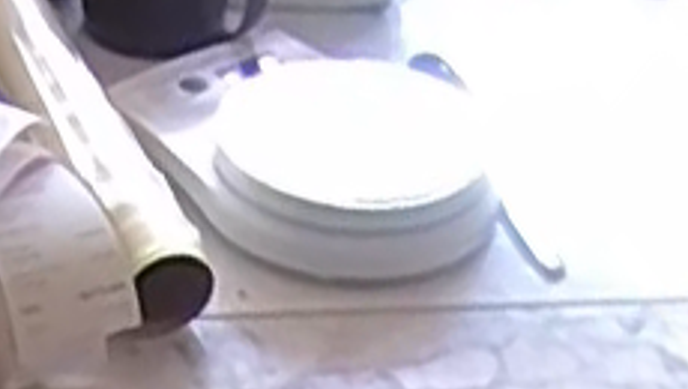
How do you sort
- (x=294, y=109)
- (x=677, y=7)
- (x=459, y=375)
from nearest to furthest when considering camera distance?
1. (x=459, y=375)
2. (x=294, y=109)
3. (x=677, y=7)

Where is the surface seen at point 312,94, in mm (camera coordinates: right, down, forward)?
(-15, -47, 794)

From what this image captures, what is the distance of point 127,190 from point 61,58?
0.10m

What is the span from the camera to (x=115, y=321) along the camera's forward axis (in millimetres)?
658

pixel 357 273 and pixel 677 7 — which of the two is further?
pixel 677 7

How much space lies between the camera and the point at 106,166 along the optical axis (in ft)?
2.31

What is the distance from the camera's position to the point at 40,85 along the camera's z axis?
73.2 cm

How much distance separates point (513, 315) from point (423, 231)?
58mm

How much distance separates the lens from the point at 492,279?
0.73m

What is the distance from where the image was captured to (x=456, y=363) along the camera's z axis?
68.9cm

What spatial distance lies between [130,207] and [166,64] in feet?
0.48

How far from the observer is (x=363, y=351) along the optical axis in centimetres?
69.5

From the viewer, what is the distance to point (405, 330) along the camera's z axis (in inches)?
27.88

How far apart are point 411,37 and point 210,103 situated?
0.537 ft

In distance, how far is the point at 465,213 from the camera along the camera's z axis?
0.75 metres

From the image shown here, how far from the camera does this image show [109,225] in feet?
2.17

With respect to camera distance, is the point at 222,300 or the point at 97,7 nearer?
the point at 222,300

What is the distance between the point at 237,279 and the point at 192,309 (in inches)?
1.20

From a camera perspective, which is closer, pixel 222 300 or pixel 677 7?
pixel 222 300

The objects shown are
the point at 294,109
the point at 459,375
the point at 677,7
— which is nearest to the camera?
the point at 459,375

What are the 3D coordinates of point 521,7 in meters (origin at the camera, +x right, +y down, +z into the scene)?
(0.099, -0.104, 0.946)

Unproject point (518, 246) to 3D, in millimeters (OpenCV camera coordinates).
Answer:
(77, 23, 741)

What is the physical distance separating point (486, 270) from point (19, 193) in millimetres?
209
